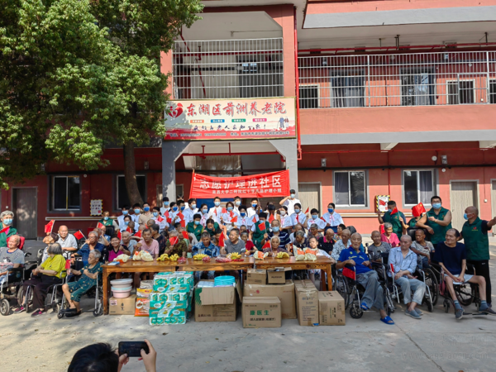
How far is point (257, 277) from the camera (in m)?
6.21
